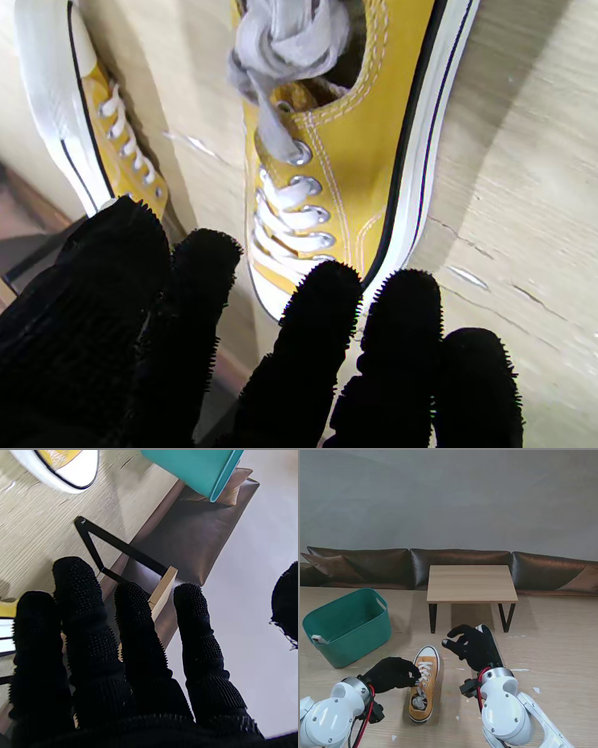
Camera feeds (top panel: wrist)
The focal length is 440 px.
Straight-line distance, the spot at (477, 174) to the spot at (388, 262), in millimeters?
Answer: Straight line: 47 millimeters.
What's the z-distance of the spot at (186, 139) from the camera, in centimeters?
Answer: The camera is 31.2 centimeters from the spot at (186, 139).
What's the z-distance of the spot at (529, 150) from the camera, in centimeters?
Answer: That's 16.9 centimeters.
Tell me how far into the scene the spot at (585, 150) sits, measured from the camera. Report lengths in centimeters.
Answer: The depth is 15.8 centimeters.
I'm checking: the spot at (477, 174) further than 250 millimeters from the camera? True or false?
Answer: false
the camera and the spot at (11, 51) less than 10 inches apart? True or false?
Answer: false
